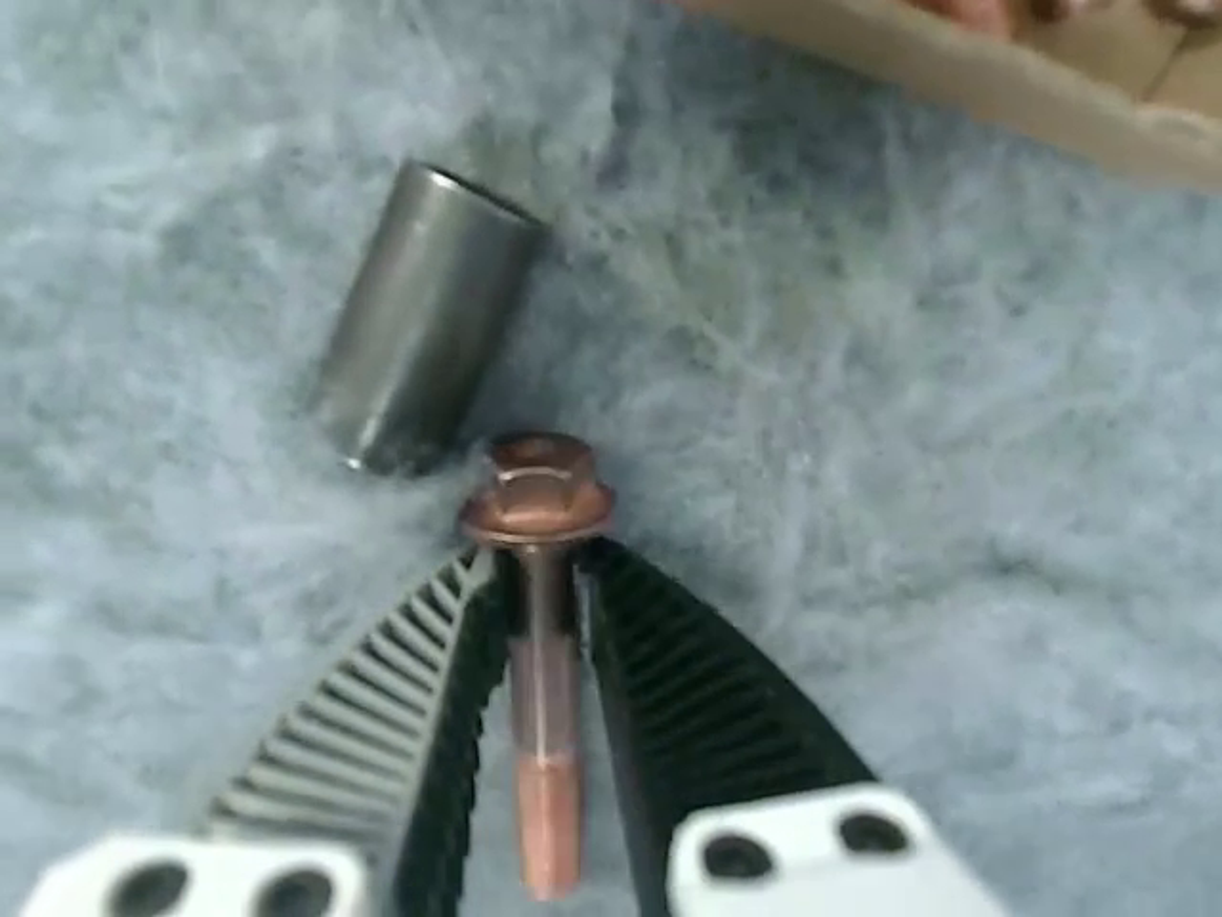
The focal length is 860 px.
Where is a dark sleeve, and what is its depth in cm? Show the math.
Location: (426, 318)
Endpoints: (363, 470), (480, 186)
Size in the image = sqrt((480 - 363)^2 + (470 - 186)^2) = 307 px
Actual size ≈ 3.6 cm
Depth = focal length * actual size / size in the image = 860 * 3.6 / 307 = 10.1 cm
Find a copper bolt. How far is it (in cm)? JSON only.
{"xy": [541, 648], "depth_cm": 11.5}
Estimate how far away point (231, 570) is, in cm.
11.7
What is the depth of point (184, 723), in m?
0.126
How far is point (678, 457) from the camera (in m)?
0.115
